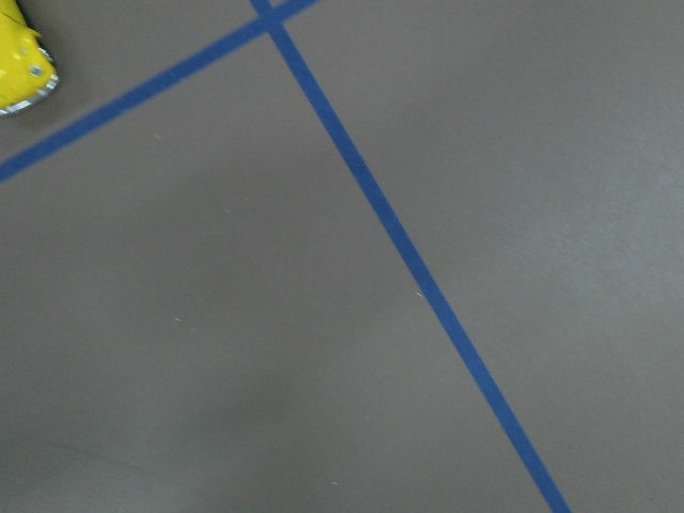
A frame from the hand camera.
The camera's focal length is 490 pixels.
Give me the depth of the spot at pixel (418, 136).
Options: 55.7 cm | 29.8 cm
29.8 cm
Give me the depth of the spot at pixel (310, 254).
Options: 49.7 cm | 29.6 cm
29.6 cm
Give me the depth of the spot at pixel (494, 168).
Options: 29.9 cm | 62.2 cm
29.9 cm
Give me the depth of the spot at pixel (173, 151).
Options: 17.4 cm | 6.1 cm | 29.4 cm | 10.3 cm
29.4 cm
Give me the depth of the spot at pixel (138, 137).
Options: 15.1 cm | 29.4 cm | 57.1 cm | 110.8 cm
29.4 cm
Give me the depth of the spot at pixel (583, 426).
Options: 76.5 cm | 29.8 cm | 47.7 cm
29.8 cm
